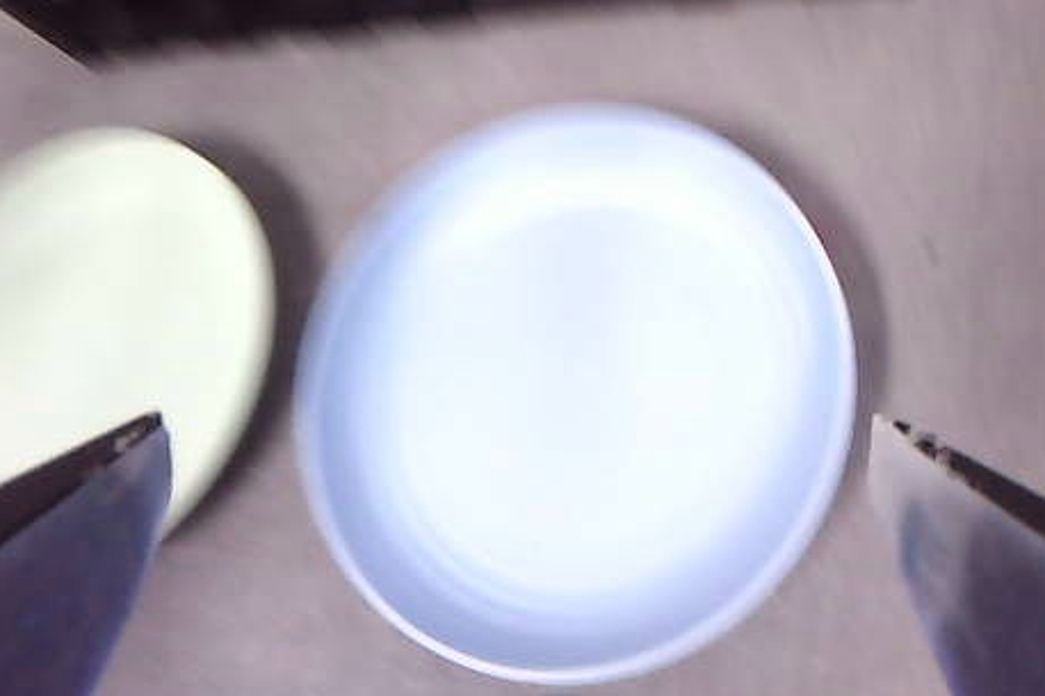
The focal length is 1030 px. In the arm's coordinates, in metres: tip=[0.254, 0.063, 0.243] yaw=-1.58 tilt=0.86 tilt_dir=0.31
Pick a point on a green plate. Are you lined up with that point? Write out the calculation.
Green plate: pixel (71, 304)
Where the gripper would land if it went straight down: (776, 613)
Offset right in the image ≈ -0.308 m
Offset up in the image ≈ 0.140 m
Image right, in the arm's axes = (cos(yaw), sin(yaw)) = (cos(-1.58), sin(-1.58)) = (-0.009, -1.000)
Image up, in the arm's axes = (-sin(yaw), cos(yaw)) = (1.000, -0.009)
Move = offset right × image right + offset up × image up = -0.308 × (-0.009, -1.000) + 0.140 × (1.000, -0.009) = (0.143, 0.307) m
Goal = tip + move = (0.254, 0.063) + (0.143, 0.307) = (0.397, 0.370) m
Distance to move = √(0.143² + 0.307²) = 0.339 m
Lined up (within 0.02 m)? 0.339 ≥ 0.02, so no
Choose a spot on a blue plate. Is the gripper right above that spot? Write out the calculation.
Blue plate: pixel (573, 386)
Where the gripper would land if it went straight down: (776, 613)
Offset right in the image ≈ -0.066 m
Offset up in the image ≈ 0.079 m
Image right, in the arm's axes = (cos(yaw), sin(yaw)) = (cos(-1.58), sin(-1.58)) = (-0.009, -1.000)
Image up, in the arm's axes = (-sin(yaw), cos(yaw)) = (1.000, -0.009)
Move = offset right × image right + offset up × image up = -0.066 × (-0.009, -1.000) + 0.079 × (1.000, -0.009) = (0.080, 0.065) m
Goal = tip + move = (0.254, 0.063) + (0.080, 0.065) = (0.334, 0.128) m
Distance to move = √(0.080² + 0.065²) = 0.103 m
Lined up (within 0.02 m)? 0.103 ≥ 0.02, so no
